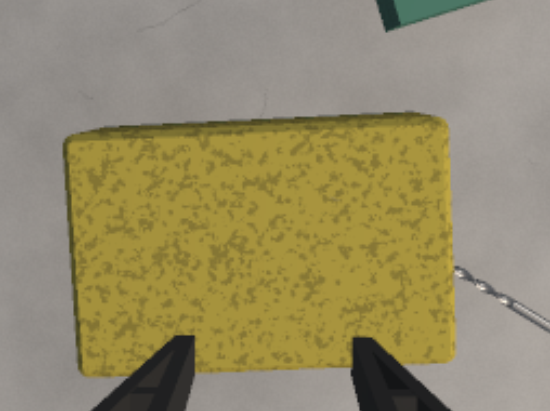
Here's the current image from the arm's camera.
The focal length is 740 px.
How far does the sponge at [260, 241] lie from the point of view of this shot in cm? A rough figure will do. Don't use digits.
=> twenty-one centimetres
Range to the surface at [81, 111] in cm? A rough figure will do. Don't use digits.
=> twenty-four centimetres
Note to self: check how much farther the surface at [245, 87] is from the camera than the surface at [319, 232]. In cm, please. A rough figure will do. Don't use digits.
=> three centimetres
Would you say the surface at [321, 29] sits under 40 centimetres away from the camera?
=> yes
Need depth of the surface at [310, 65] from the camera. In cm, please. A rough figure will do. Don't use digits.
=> twenty-four centimetres
